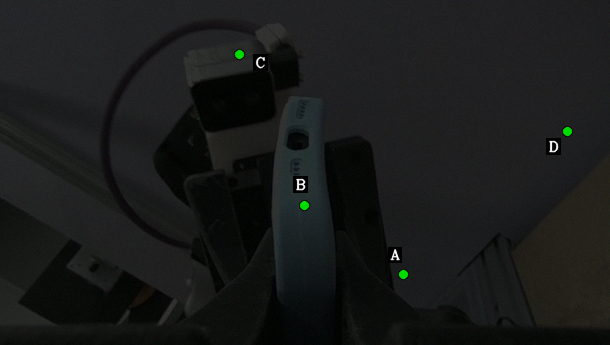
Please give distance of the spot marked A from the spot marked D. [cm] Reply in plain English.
About 32.6 centimeters apart.
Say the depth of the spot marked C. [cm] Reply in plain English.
Looks like 24.5 centimeters.
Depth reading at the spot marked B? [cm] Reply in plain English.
About 10.0 centimeters from the camera.
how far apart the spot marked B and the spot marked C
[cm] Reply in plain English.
They're about 16.3 centimeters apart.
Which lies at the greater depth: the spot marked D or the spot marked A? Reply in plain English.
the spot marked A
